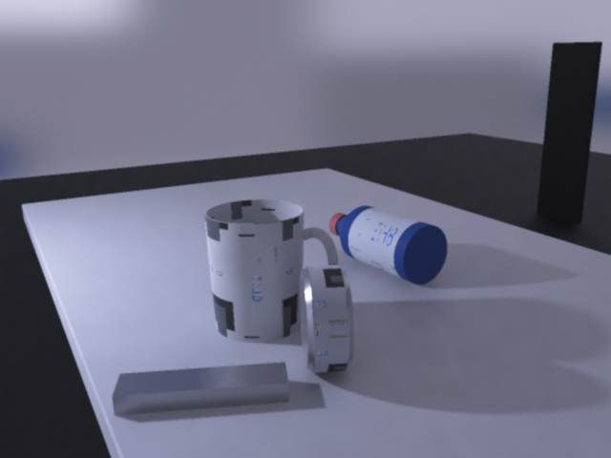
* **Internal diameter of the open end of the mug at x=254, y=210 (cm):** 8.7 cm
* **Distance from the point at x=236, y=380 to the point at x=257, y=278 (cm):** 10.2 cm
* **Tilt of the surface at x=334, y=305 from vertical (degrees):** 37 deg
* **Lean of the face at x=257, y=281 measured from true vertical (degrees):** 2 deg
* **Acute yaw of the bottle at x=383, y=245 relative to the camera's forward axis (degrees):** 34 deg
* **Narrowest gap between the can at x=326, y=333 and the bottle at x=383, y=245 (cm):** 14.0 cm
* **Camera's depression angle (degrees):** 16 deg
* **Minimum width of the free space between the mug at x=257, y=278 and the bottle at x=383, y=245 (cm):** 11.3 cm
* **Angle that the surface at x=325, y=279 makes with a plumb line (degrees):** 70 deg
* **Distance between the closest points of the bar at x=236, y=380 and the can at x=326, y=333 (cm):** 1.6 cm
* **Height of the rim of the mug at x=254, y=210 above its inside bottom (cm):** 10.8 cm
